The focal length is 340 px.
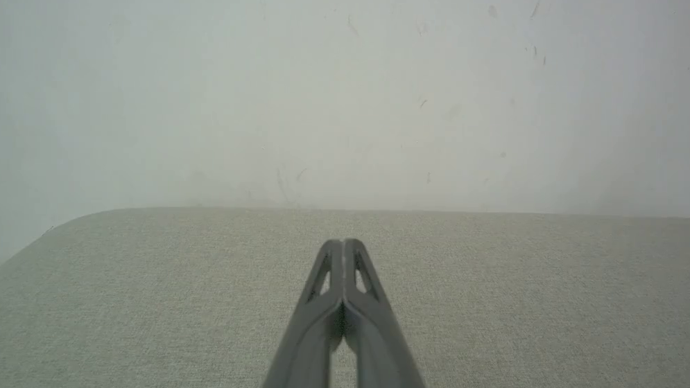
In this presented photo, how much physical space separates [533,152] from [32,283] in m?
0.70

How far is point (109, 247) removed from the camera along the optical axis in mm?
393

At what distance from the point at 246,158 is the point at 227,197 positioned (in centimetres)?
8.8

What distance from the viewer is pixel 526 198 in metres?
0.62

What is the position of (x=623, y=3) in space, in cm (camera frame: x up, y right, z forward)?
(27.4, 39.7, 46.3)

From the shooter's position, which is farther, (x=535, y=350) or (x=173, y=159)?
(x=173, y=159)

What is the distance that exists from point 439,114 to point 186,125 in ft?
1.33

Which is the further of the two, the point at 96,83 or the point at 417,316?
the point at 96,83

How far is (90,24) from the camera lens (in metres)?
0.48

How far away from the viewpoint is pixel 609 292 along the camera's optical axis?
1.010 ft

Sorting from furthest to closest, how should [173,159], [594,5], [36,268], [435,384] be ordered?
1. [173,159]
2. [594,5]
3. [36,268]
4. [435,384]

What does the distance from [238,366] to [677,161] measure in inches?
30.87

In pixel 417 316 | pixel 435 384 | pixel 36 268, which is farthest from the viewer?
pixel 36 268

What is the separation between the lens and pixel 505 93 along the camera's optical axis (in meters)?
0.53

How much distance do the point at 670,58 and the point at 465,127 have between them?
33.2 cm

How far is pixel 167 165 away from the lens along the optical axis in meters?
0.59

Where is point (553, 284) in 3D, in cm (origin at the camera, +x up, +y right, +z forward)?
(-8.8, 20.2, 32.0)

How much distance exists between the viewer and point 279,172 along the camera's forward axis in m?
0.59

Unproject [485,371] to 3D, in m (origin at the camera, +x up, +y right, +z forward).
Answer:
(-0.127, 0.100, 0.237)

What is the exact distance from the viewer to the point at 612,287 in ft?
1.03

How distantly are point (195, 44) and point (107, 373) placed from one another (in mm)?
430

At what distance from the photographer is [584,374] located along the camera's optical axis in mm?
232

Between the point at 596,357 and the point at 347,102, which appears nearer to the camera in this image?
the point at 596,357
